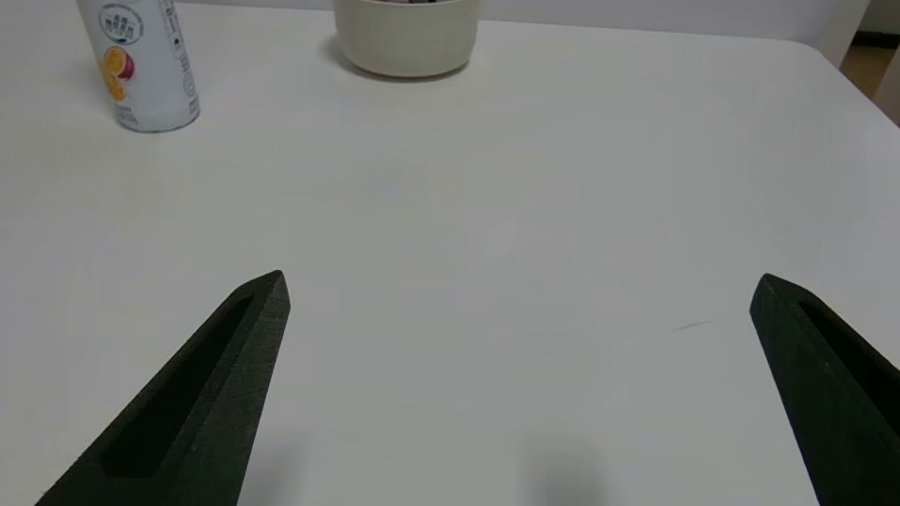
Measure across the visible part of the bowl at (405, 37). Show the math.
Physical size ≈ 10.4 cm
Edge pixels: (336, 29), (476, 29)
Size in pixels = 476 - 336 = 140 px
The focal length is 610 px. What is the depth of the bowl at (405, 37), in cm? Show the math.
Distance = focal length * physical size / size in pixels = 610 * 10.4 / 140 = 45.3 cm
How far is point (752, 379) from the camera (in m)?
0.255
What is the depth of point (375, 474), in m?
0.209
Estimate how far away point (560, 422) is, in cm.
23.2
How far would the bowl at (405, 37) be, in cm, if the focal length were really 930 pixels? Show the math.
Distance = focal length * physical size / size in pixels = 930 * 10.4 / 140 = 69.1 cm
